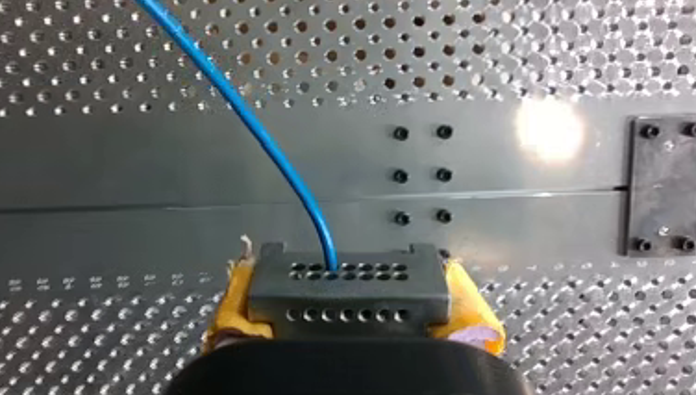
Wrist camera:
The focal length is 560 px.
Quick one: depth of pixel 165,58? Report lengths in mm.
about 382 mm
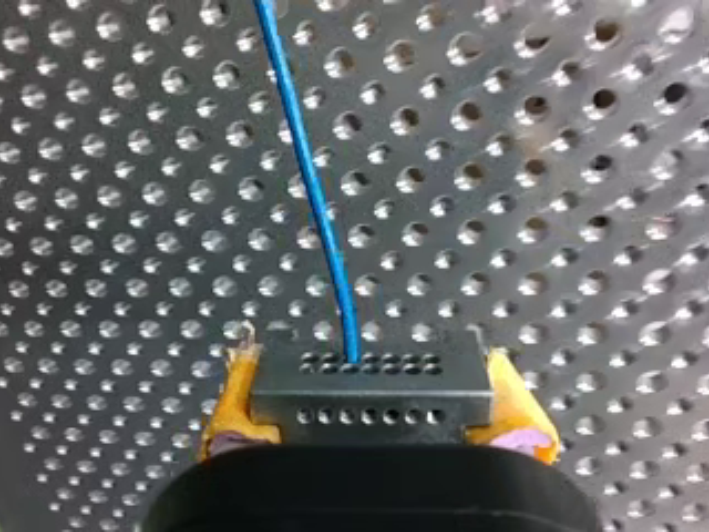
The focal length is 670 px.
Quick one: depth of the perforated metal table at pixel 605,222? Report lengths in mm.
about 222 mm
